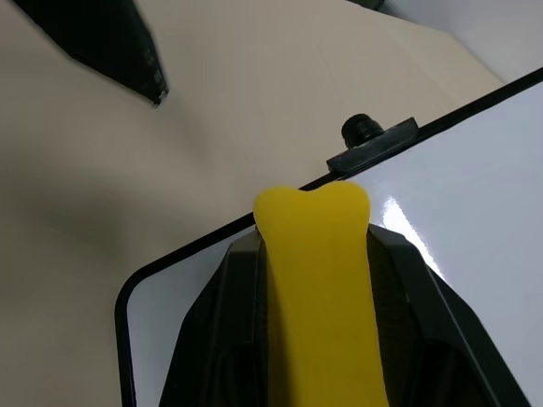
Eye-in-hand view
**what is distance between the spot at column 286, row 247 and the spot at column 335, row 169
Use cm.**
4.4 cm

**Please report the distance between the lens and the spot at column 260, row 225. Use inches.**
3.7 in

